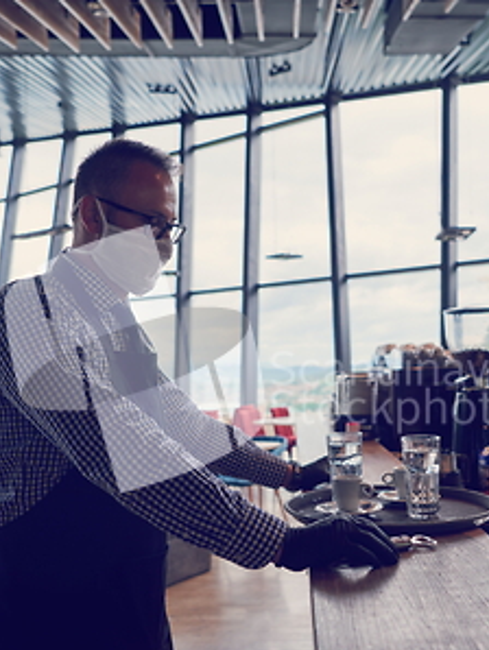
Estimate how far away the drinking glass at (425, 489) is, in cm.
129.4
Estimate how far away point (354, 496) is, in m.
1.318
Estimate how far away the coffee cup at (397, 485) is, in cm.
142.1
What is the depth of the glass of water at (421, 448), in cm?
129.1
